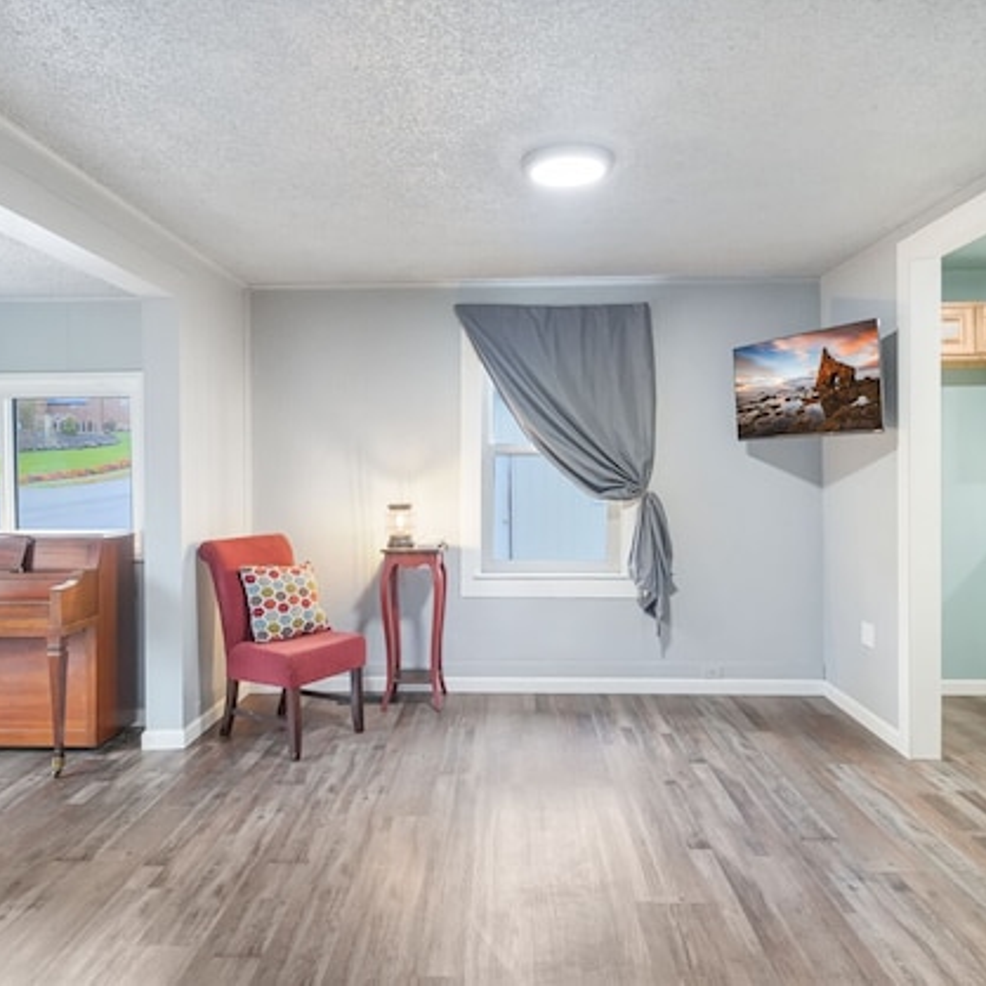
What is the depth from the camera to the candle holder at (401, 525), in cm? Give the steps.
Edge pixels: (400, 502), (400, 548)
True size across the line of sight ≈ 26.4 cm
Apparent size = 548 − 502 = 46 px
Focal length ≈ 700 px
Depth = focal length × true size ÷ apparent size = 700 × 26.4 ÷ 46 = 401.7 cm
